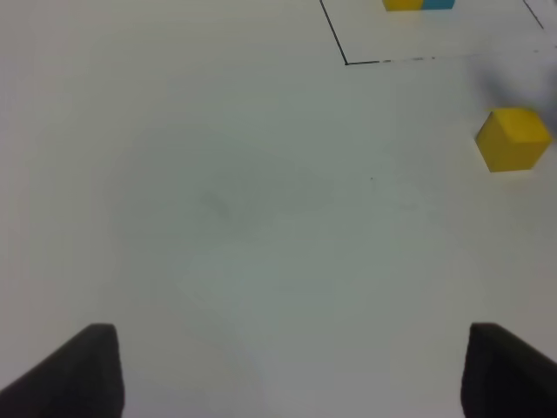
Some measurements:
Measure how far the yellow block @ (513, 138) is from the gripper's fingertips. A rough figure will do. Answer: 371 mm, roughly.
